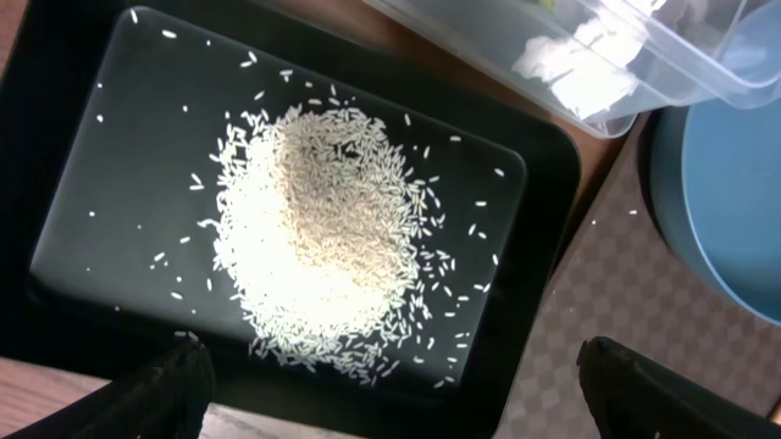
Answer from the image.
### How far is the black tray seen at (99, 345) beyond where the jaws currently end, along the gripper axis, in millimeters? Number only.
81

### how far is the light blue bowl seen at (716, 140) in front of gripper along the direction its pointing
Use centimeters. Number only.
20

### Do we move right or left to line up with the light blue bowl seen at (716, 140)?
right

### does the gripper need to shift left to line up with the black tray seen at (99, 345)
Yes.

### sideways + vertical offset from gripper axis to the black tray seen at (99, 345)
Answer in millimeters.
150 left, then 74 down

